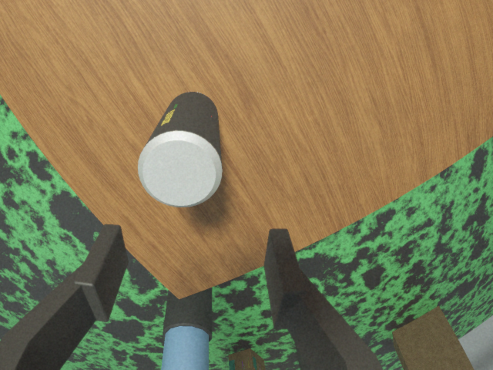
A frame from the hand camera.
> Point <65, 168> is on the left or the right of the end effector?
Left.
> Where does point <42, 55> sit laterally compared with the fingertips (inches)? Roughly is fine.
Left 7in.
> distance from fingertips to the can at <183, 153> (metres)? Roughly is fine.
About 0.06m.
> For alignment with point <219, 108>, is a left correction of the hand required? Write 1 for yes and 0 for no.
0
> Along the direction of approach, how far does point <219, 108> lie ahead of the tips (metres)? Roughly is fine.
About 0.19m.
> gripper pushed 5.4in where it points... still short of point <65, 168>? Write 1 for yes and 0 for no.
1
